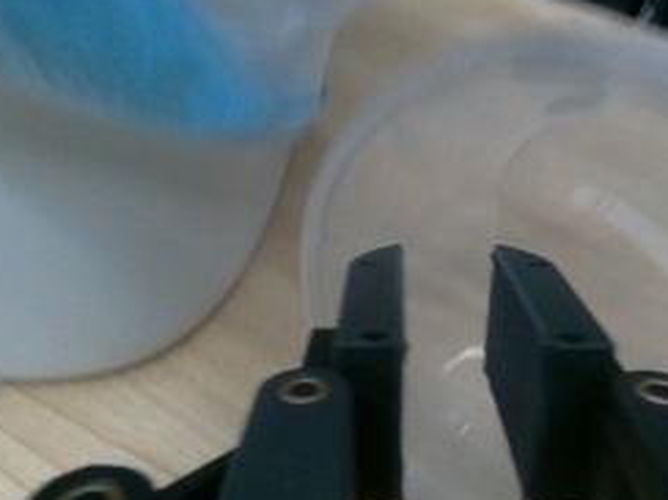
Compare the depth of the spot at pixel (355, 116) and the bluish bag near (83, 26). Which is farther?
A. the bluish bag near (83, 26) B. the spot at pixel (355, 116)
B
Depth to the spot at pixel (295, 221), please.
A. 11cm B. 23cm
B
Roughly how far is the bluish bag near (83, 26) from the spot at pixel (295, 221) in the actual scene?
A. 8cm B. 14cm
B
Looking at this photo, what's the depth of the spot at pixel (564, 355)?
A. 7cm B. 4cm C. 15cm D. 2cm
A
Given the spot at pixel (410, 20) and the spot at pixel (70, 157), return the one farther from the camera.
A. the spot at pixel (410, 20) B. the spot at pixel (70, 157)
A
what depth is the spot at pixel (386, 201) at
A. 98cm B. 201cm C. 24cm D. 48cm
C
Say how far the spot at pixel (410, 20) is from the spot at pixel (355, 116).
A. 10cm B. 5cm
A
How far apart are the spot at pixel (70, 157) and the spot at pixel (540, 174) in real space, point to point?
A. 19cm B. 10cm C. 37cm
A
